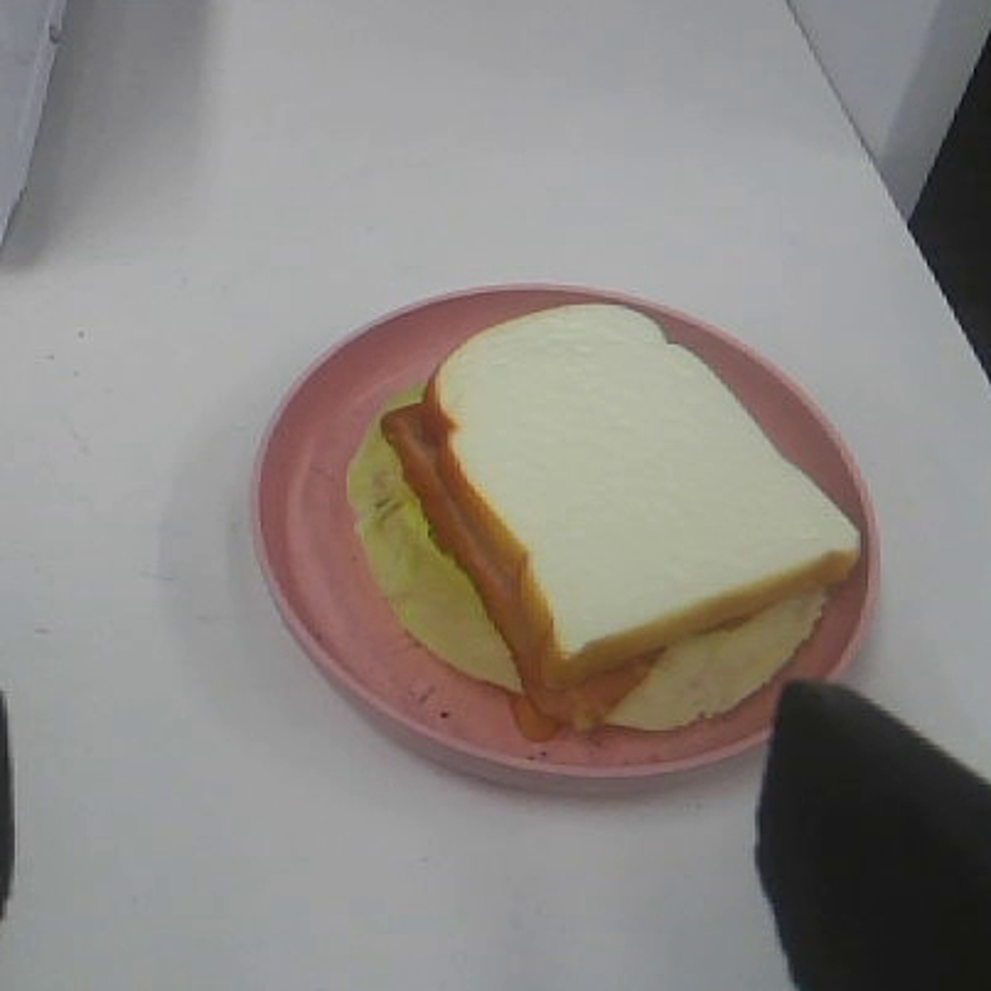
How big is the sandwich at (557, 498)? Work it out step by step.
Physical span ≈ 14.6 cm
Opposite edges: (438, 368), (741, 697)
Apparent span = √((741 - 438)² + (697 - 368)²) = 447 px
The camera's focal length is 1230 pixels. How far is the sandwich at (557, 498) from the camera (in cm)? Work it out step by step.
Depth = focal length · physical span / apparent span = 1230 · 14.6 / 447 = 40.2 cm
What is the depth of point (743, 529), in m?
0.38
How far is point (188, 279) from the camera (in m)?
0.53
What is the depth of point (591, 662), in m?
0.36
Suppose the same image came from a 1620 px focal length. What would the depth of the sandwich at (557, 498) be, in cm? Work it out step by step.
Depth = focal length · physical span / apparent span = 1620 · 14.6 / 447 = 52.9 cm
